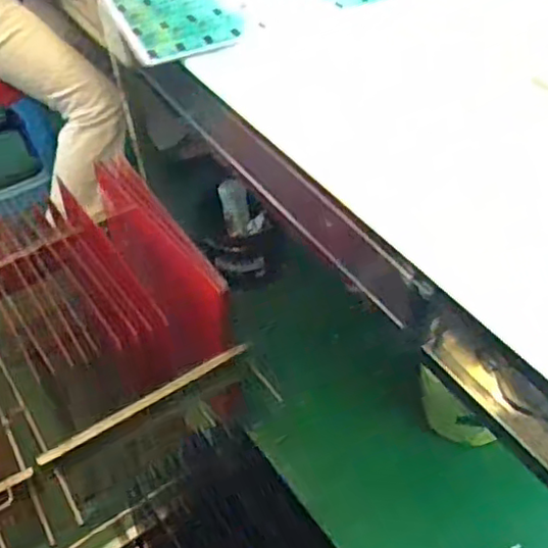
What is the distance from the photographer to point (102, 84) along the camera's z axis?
4.701 ft

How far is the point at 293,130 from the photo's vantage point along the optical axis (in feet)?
2.62

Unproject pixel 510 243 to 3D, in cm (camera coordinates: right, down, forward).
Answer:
(17.4, -2.2, 50.2)

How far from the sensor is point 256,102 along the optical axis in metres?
0.84

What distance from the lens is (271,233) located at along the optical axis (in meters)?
1.51

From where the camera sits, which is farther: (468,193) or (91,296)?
(91,296)

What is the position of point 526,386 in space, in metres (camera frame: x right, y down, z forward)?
(0.233, 0.104, 0.628)

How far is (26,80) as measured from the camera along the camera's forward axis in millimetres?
1412

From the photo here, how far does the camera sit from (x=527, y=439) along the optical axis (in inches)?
26.45

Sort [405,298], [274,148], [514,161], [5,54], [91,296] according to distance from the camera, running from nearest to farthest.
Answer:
1. [514,161]
2. [405,298]
3. [274,148]
4. [91,296]
5. [5,54]

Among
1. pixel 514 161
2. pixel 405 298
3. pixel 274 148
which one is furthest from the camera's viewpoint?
pixel 274 148

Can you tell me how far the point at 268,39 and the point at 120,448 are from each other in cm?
68.6

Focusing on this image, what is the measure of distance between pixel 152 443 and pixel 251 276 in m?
0.55

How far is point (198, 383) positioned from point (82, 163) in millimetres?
600

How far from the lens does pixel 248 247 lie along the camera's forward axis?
157.0cm

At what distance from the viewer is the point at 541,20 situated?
0.72 m

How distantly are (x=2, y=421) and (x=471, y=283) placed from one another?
0.94m

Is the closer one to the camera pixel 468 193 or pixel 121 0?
pixel 468 193

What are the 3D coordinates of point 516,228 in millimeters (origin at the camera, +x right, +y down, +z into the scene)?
(172, -32, 484)

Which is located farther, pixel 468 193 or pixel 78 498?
pixel 78 498

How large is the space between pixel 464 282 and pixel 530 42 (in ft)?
0.83

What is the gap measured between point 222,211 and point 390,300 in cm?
87.3

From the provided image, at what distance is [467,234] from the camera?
1.849ft
